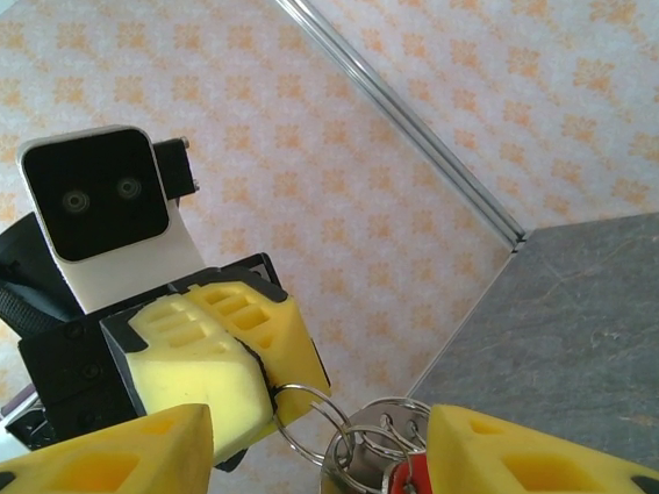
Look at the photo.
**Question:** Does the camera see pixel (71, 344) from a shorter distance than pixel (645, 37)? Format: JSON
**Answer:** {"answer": true}

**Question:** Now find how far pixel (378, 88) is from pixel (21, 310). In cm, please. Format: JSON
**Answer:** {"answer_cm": 77.3}

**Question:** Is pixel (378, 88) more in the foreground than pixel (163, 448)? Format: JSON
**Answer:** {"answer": false}

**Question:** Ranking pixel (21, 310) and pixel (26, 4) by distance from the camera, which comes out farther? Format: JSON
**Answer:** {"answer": "pixel (26, 4)"}

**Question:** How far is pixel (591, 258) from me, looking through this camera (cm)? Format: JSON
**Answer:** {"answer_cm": 68.5}

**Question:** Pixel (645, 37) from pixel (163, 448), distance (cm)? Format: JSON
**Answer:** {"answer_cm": 62.0}

